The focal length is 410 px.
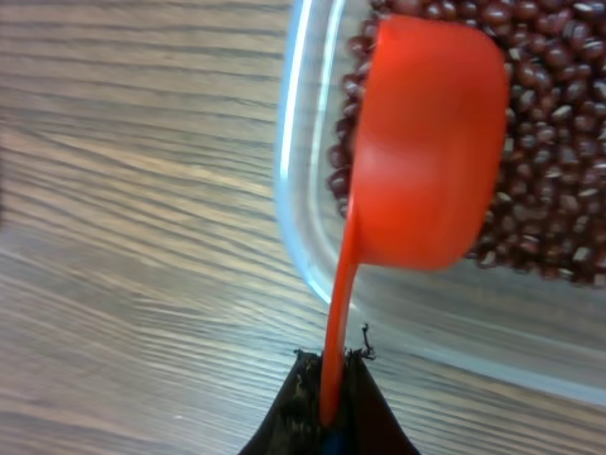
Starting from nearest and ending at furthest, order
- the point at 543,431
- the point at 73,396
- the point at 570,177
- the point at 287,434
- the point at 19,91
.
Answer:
the point at 287,434, the point at 570,177, the point at 543,431, the point at 19,91, the point at 73,396

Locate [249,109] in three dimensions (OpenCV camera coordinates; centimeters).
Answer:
(-2.3, -5.1, 17.9)

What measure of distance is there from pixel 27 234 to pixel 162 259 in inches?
3.27

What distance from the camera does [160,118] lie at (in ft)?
0.63

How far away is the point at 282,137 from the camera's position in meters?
0.18

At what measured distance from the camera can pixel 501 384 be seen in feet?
0.57

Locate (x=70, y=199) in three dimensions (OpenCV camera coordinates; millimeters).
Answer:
(-119, -15, 220)

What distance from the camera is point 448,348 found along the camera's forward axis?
177 millimetres

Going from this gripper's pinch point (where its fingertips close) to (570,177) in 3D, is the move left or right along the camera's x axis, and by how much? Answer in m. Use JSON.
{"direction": "right", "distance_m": 0.082}

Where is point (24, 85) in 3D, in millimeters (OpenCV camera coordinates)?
(-135, -69, 211)

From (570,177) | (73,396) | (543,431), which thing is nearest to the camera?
(570,177)

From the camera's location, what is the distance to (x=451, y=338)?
17.5 cm

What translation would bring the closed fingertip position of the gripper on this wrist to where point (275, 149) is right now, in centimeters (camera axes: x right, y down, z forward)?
(-2.0, -6.8, 8.5)

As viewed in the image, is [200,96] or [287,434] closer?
[287,434]

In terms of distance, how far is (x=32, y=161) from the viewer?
22.1cm

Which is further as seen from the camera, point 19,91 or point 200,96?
point 19,91

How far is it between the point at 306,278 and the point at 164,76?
0.11 meters

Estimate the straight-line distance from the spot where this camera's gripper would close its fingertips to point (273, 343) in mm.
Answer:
114

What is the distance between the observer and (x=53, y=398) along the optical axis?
26.1 cm

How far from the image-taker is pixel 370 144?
91 millimetres

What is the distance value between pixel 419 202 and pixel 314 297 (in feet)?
0.35

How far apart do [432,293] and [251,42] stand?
0.13 meters

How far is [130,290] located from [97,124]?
8.4 centimetres

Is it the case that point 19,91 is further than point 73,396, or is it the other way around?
point 73,396

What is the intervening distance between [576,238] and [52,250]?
0.25 meters

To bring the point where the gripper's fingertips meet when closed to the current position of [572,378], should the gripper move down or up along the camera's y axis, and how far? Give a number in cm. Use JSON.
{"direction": "down", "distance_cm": 3.0}

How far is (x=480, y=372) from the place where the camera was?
0.17 meters
